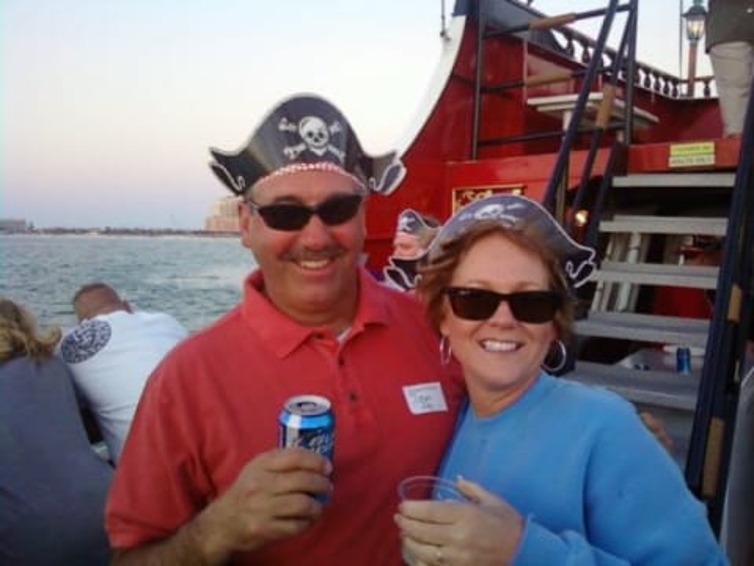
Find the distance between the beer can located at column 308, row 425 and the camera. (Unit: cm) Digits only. 131
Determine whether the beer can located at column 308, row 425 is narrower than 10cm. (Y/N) Y
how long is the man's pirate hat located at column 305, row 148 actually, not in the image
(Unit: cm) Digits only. 27
